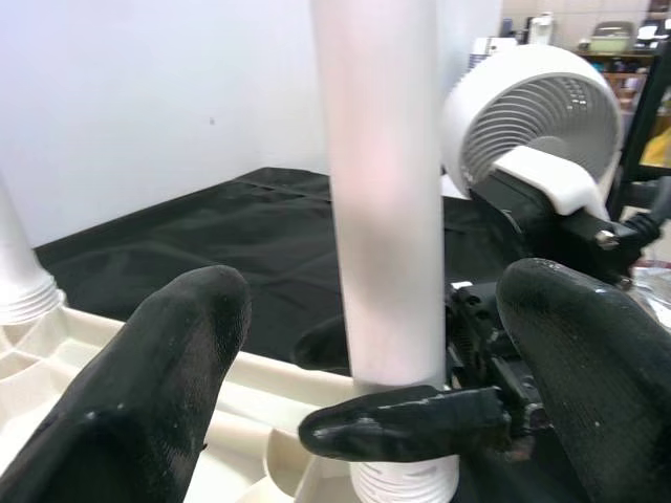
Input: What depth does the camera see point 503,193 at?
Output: 18.3 centimetres.
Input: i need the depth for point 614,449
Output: 6.8 centimetres.
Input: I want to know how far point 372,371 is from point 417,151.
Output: 7.8 centimetres.
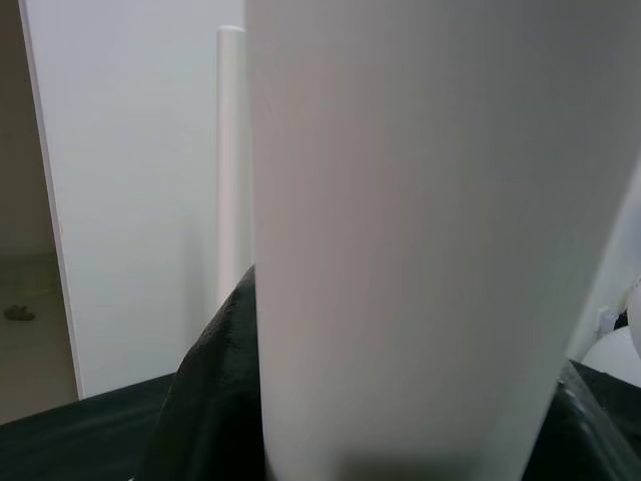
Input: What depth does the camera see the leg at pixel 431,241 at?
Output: 5.4 centimetres.
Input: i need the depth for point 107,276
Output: 46.0 centimetres.
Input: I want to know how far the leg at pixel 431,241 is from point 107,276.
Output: 48.1 centimetres.
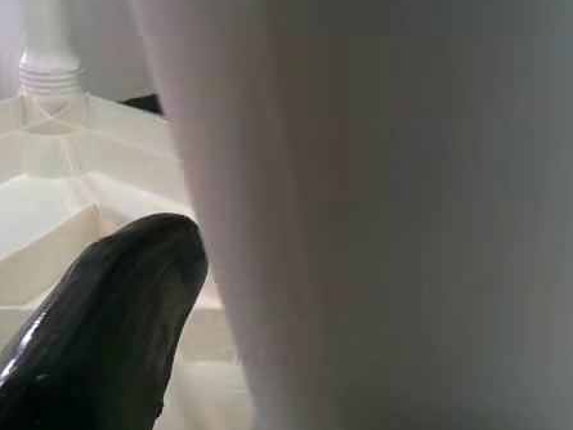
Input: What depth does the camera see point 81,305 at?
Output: 6.6 centimetres.
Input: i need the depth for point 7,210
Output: 35.8 centimetres.
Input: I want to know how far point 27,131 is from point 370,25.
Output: 42.3 centimetres.
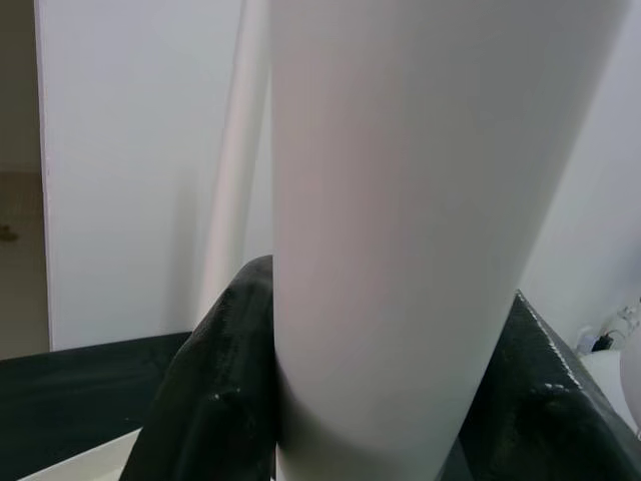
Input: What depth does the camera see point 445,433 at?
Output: 6.2 centimetres.
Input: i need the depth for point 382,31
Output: 4.8 centimetres.
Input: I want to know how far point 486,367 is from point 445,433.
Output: 1.2 centimetres.
